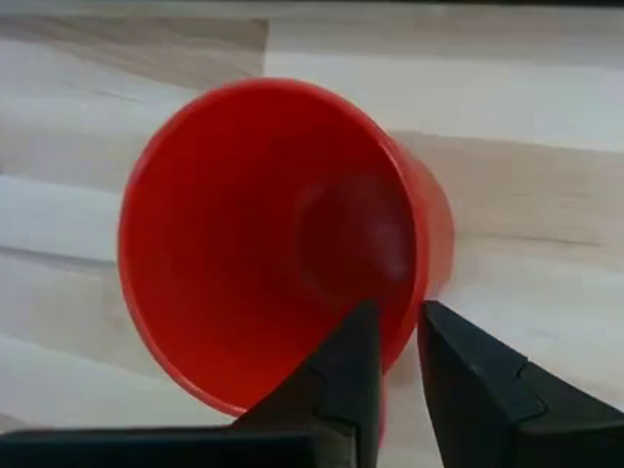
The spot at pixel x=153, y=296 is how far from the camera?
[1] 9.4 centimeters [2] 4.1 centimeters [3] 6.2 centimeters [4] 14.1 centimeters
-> 4
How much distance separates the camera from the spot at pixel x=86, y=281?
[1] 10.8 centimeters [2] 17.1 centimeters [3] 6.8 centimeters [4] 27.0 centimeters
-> 4
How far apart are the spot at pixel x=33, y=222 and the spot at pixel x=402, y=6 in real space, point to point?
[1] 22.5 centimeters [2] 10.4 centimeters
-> 1
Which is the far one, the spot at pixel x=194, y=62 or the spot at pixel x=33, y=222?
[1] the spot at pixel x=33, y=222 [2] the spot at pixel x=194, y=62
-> 1
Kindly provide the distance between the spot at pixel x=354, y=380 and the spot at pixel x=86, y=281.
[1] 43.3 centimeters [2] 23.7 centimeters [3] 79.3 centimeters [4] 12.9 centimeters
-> 2
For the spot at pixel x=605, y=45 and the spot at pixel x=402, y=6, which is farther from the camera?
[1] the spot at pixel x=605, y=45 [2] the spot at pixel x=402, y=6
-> 2
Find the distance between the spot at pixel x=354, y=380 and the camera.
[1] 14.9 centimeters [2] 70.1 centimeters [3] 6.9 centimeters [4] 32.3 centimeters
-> 3
